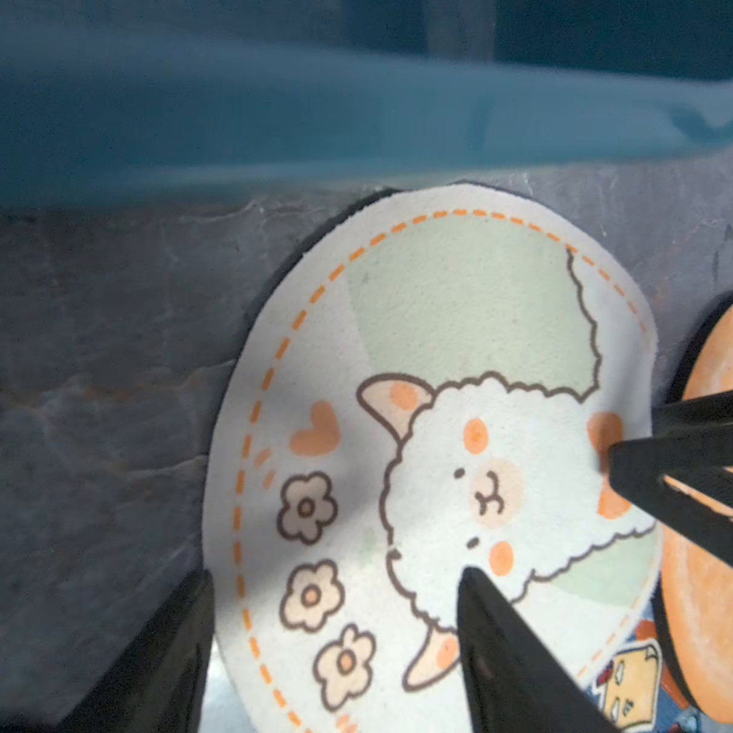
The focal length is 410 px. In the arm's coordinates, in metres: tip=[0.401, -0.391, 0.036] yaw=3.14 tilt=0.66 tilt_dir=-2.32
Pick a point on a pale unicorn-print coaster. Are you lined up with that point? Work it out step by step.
Pale unicorn-print coaster: at (440, 383)
Where the gripper would land, going straight down: (300, 568)
Gap right in the picture ≈ 0.043 m
Gap up in the picture ≈ 0.044 m
Picture right, in the arm's axes = (cos(yaw), sin(yaw)) = (cos(3.14), sin(3.14)) = (-1.000, 0.002)
Picture up, in the arm's axes = (-sin(yaw), cos(yaw)) = (-0.002, -1.000)
Move = gap right × picture right + gap up × picture up = 0.043 × (-1.000, 0.002) + 0.044 × (-0.002, -1.000) = (-0.043, -0.044) m
Target = tip + move = (0.401, -0.391) + (-0.043, -0.044) = (0.358, -0.435) m
Length of the move = √((-0.043)² + (-0.044)²) = 0.062 m
Lined up (within 0.02 m)? 0.062 ≥ 0.02, so no
